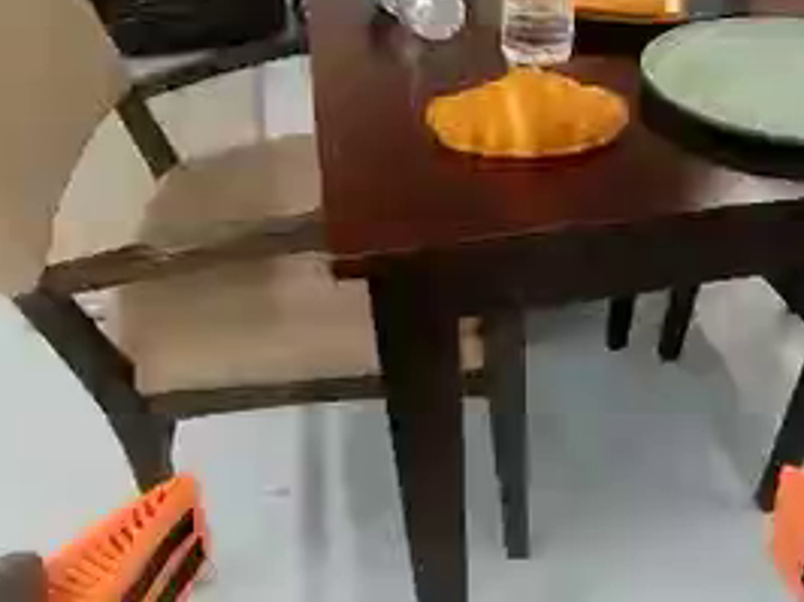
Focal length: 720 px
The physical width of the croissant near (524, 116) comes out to 0.060 m.
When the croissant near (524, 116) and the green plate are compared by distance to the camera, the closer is the croissant.
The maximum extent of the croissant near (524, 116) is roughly 0.141 m.
